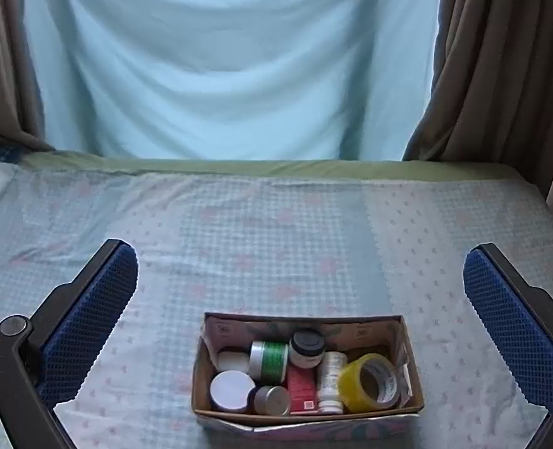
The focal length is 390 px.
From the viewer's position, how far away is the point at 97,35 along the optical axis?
3.293ft

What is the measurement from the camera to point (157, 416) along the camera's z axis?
56.2 cm

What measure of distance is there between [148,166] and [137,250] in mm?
299

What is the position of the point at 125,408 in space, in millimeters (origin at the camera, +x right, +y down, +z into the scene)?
(-248, 318, 565)

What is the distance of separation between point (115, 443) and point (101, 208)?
574 millimetres

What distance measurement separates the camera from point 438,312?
705mm

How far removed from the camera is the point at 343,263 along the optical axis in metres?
0.802

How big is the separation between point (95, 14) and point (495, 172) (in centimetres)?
129.7

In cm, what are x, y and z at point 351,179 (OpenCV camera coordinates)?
(19.2, -11.4, 99.1)

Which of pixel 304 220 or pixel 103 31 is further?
pixel 103 31

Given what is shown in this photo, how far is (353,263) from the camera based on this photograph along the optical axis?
0.802 meters

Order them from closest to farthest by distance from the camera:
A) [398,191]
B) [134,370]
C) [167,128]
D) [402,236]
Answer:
[134,370] < [402,236] < [398,191] < [167,128]

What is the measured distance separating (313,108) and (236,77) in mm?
257

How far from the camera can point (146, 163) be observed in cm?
103.3

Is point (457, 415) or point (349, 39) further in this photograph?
point (349, 39)

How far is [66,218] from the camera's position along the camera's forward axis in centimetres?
87.0

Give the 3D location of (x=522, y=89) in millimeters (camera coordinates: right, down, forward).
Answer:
(702, -350, 899)

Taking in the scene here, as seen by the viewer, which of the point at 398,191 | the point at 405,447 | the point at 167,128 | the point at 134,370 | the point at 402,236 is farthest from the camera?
the point at 167,128

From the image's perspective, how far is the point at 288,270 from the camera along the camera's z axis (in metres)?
0.792

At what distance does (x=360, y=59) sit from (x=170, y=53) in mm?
569

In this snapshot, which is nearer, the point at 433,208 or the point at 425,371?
the point at 425,371

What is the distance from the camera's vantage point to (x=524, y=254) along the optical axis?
2.560 ft

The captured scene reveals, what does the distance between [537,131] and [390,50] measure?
21.03 inches
